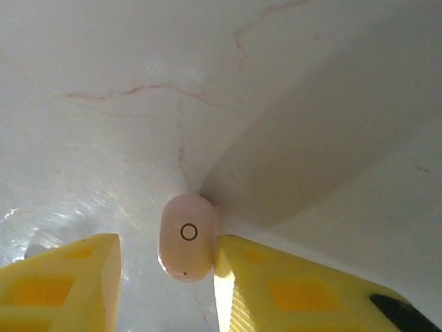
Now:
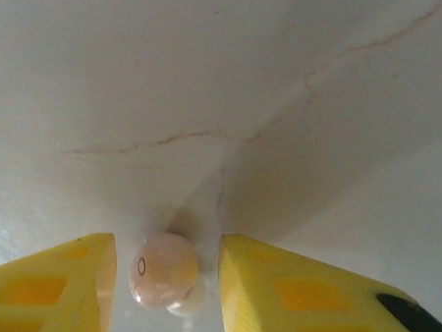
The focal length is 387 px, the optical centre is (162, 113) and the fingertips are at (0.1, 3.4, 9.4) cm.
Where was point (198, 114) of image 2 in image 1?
[152, 66]
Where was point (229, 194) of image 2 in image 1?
[187, 149]
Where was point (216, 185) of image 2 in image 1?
[174, 138]
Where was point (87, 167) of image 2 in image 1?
[78, 111]
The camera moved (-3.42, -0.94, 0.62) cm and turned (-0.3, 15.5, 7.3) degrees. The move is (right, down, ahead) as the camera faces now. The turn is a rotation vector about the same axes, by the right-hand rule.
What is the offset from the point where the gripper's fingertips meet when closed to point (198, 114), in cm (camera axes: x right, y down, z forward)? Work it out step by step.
Match in image 1: (152, 66)
Lens distortion: small
With the camera's turn undone = (152, 66) rotated by (0.3, -15.5, -7.3) degrees = (38, 70)
Parallax in x = 38 − 198 = -160 px
Pixels from centre = 38 − 162 = -124 px
Depth = (focal length × move right − pixels from centre × move ahead) ÷ parallax = (387 × (-3.42) − (-124) × 0.62) ÷ (-160) = (-1323.54 − (-76.88)) ÷ (-160) = -1246.66 ÷ (-160) = 7.8 cm
Right of the camera = (x − centre x) × depth ÷ focal length = (198 − 162) × 7.8 ÷ 387 = 0.7 cm
Down from the camera = (y − centre y) × depth ÷ focal length = (114 − 113) × 7.8 ÷ 387 = 0.0 cm
From the fingertips = (right, down, depth) − fingertips = (0.7, 0.0, 7.8) − (0.1, 3.4, 9.4) = (0.6, -3.4, -1.6) cm
Is that point where the fingertips would close? no
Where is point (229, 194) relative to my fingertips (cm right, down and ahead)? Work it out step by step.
Match in image 1: (187, 149)
Lens distortion: small
With the camera's turn undone = (187, 149) rotated by (0.3, -15.5, -7.3) degrees = (86, 151)
Parallax in x = 86 − 229 = -143 px
Pixels from centre = 86 − 162 = -76 px
Depth = (focal length × move right − pixels from centre × move ahead) ÷ parallax = (387 × (-3.42) − (-76) × 0.62) ÷ (-143) = (-1323.54 − (-47.12)) ÷ (-143) = -1276.42 ÷ (-143) = 8.9 cm
Right of the camera = (x − centre x) × depth ÷ focal length = (229 − 162) × 8.9 ÷ 387 = 1.5 cm
Down from the camera = (y − centre y) × depth ÷ focal length = (194 − 113) × 8.9 ÷ 387 = 1.9 cm
From the fingertips = (right, down, depth) − fingertips = (1.5, 1.9, 8.9) − (0.1, 3.4, 9.4) = (1.4, -1.5, -0.5) cm
Is that point where the fingertips would close? maybe
